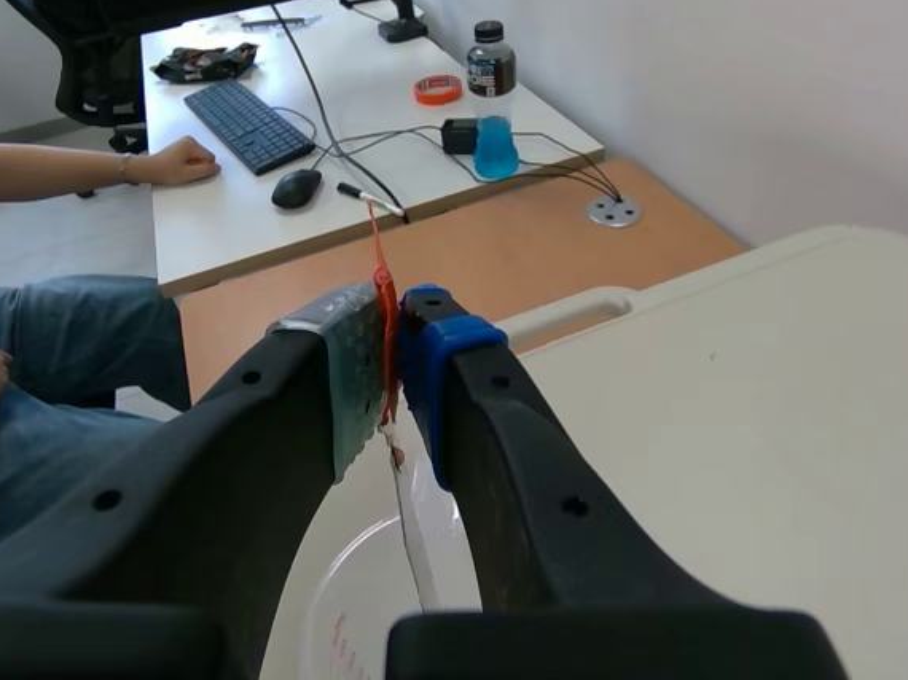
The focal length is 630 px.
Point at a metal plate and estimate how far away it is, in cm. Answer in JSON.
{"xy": [612, 214], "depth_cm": 86.5}
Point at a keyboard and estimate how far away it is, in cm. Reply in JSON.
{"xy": [247, 126], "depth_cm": 112.2}
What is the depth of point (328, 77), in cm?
128.9
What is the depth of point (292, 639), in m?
0.282
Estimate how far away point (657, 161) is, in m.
0.915
